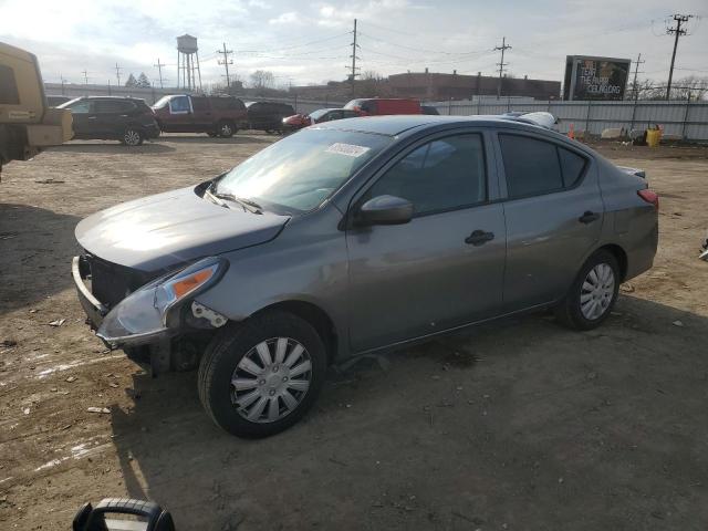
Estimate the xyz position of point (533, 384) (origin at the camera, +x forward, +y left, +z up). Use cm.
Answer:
(383, -122, -81)

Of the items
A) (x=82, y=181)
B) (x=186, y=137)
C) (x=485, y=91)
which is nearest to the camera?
(x=82, y=181)

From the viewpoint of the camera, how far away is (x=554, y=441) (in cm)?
317

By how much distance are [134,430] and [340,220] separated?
168 centimetres

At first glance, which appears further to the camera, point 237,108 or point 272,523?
point 237,108

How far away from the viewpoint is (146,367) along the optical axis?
3000 mm

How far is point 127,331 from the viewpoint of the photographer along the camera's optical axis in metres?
2.80

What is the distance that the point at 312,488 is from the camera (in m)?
2.76

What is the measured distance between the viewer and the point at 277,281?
2936 millimetres

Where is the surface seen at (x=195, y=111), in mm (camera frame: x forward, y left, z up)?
(25875, 7303, 7099)

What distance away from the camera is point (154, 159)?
16.8m

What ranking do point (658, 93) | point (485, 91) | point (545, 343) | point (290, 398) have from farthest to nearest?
point (485, 91), point (658, 93), point (545, 343), point (290, 398)

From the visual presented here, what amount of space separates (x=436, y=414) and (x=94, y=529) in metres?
2.00

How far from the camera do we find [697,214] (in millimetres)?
10078

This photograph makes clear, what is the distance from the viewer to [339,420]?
3342 millimetres

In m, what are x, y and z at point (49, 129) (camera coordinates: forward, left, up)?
(9.16, 4.96, 2.21)

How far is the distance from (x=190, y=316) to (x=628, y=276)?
3.75 metres

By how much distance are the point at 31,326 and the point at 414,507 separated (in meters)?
3.53

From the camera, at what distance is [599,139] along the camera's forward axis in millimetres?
31250

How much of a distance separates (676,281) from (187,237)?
17.5ft

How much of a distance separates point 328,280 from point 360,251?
27cm

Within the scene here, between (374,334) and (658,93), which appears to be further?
(658,93)
